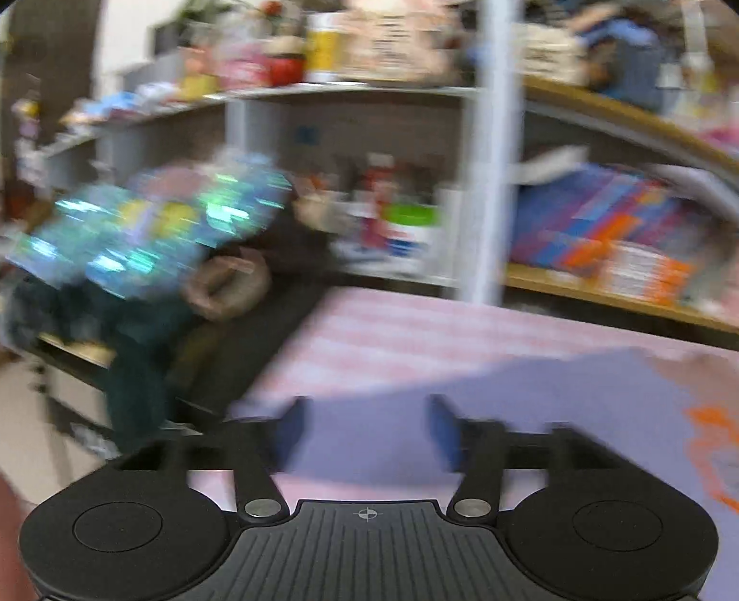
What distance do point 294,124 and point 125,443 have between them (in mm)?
707

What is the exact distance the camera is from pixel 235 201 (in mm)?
355

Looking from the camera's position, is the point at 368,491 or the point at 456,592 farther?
the point at 368,491

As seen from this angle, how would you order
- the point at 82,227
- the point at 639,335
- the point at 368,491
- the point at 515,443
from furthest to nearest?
the point at 639,335 → the point at 82,227 → the point at 368,491 → the point at 515,443

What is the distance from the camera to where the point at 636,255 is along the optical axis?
1.441 ft

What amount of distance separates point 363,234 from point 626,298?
460 mm

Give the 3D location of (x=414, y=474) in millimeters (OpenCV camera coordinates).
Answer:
(33, 127, 238)

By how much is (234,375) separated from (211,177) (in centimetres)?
26.4

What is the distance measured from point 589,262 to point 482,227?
0.723ft

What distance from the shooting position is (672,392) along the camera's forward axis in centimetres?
31.1

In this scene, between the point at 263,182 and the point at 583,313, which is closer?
the point at 263,182

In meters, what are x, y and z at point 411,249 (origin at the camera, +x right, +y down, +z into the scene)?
(0.067, -0.080, 0.558)

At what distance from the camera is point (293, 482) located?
0.741 ft

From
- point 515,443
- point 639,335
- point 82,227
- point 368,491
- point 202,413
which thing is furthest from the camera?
point 639,335

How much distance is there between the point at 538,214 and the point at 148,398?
575 millimetres

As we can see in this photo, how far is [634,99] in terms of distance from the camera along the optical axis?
0.35 m

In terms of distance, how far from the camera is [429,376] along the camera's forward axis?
349mm

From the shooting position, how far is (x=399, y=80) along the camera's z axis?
404 mm

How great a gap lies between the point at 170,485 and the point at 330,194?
64.9 centimetres

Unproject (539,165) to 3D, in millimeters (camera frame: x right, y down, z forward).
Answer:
(242, -195, 443)

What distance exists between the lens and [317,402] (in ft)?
1.00

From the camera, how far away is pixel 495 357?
381mm

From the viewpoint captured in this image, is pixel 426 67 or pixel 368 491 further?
pixel 426 67
